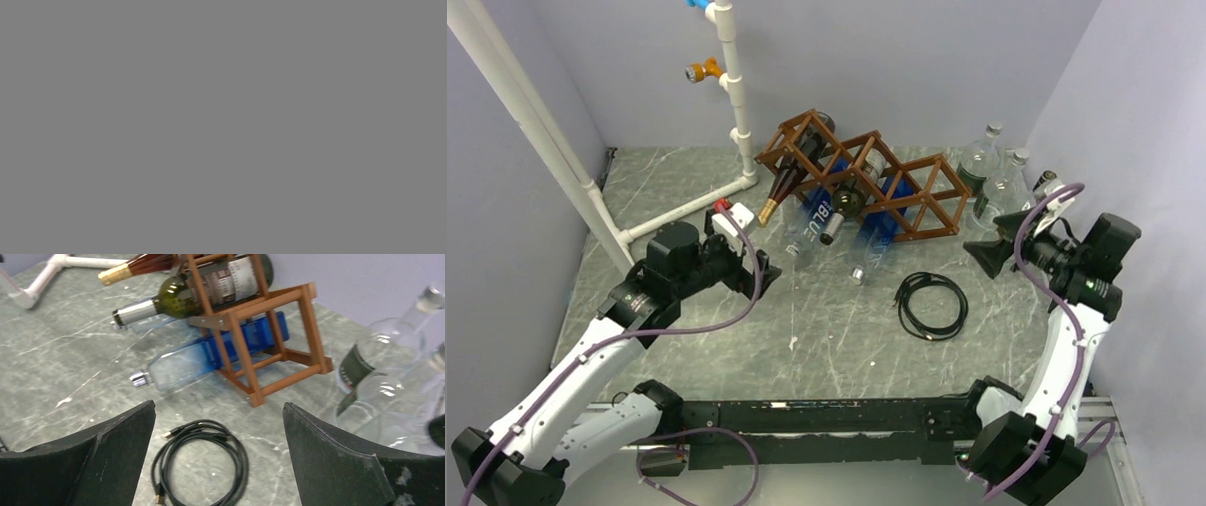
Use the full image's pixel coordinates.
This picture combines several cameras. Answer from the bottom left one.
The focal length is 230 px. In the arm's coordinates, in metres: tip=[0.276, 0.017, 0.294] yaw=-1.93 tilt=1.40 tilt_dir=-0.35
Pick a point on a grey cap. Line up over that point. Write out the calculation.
Grey cap: pixel (139, 378)
Spot straight below the gripper: (227, 473)
Error right in the image ≈ -0.155 m
Error up in the image ≈ 0.145 m
Image right, in the arm's axes = (cos(yaw), sin(yaw)) = (cos(-1.93), sin(-1.93)) = (-0.352, -0.936)
Image up, in the arm's axes = (-sin(yaw), cos(yaw)) = (0.936, -0.352)
Move = error right × image right + error up × image up = -0.155 × (-0.352, -0.936) + 0.145 × (0.936, -0.352) = (0.190, 0.094) m
Target = tip + move = (0.276, 0.017) + (0.190, 0.094) = (0.466, 0.111) m
Length of the move = √(0.190² + 0.094²) = 0.212 m
Lined up before the move (within 0.02 m)? 0.212 ≥ 0.02, so no
